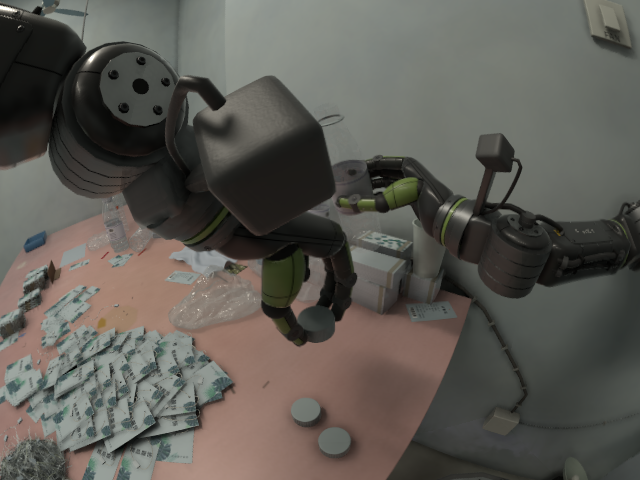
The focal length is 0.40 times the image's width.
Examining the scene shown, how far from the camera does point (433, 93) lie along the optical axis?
0.38m

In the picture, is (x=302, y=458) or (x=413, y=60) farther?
(x=413, y=60)

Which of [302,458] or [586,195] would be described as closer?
[302,458]

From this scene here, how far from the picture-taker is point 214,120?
4.4 cm

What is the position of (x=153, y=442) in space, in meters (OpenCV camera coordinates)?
(-0.207, 0.251, 0.200)

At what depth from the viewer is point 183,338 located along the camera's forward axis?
373 millimetres

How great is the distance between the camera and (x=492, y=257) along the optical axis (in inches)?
7.61

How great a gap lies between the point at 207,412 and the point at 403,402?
253mm

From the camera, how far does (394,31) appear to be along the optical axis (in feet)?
1.22

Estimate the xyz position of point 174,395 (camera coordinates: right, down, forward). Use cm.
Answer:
(-19.6, 21.0, 26.4)

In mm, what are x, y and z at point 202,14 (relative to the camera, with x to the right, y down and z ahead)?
(-762, -1462, 1088)

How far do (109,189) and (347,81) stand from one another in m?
0.52

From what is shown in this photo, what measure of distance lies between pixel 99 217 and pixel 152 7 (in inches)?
63.29

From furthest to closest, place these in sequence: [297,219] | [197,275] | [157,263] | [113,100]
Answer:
[157,263], [197,275], [297,219], [113,100]

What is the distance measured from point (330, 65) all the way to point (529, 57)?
411 millimetres

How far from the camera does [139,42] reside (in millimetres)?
1125

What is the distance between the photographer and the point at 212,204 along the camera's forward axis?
118mm

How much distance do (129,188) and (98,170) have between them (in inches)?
1.41

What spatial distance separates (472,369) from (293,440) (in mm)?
513

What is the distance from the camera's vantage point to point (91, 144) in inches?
2.49

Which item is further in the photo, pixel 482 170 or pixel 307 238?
pixel 482 170

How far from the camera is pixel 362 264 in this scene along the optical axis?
16.97 inches

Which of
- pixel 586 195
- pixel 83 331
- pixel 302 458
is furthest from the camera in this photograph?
pixel 83 331
